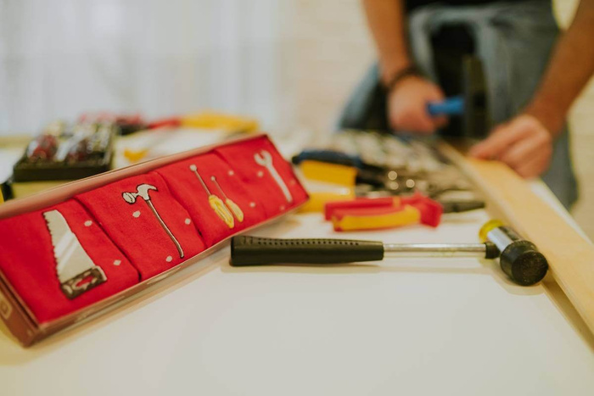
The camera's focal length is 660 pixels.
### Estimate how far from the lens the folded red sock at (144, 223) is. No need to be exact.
56 centimeters

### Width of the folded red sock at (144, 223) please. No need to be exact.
6 centimeters

